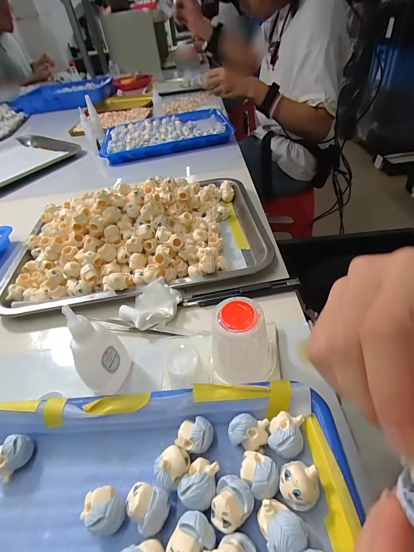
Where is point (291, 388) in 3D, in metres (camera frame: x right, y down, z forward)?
(0.063, 0.084, 0.212)

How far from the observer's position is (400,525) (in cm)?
9.5

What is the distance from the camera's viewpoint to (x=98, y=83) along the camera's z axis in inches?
46.50

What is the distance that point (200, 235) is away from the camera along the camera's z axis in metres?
0.376

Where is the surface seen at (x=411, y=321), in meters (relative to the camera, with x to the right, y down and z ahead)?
(0.073, 0.016, 0.102)

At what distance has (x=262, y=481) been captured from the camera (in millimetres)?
176

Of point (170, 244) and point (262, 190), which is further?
point (262, 190)

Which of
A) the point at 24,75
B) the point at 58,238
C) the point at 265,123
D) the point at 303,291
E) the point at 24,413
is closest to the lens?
the point at 24,413

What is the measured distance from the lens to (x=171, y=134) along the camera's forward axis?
0.686m

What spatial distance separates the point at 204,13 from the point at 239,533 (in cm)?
95.4

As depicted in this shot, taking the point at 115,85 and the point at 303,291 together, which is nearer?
the point at 303,291

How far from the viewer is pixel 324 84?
739 mm

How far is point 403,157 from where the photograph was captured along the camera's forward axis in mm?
2017

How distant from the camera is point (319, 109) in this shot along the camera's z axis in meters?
0.752

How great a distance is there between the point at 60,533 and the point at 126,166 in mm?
669

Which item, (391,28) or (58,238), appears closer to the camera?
(58,238)

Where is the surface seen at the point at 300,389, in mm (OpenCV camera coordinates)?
(69, 84, 211)

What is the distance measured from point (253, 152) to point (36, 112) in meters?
0.887

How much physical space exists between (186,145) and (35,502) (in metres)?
0.665

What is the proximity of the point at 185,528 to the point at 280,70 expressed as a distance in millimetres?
1062

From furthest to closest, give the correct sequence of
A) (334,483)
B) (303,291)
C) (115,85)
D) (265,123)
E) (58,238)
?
(115,85)
(265,123)
(303,291)
(58,238)
(334,483)

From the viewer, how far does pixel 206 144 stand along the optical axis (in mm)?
683

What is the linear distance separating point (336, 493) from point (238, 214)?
1.213 ft
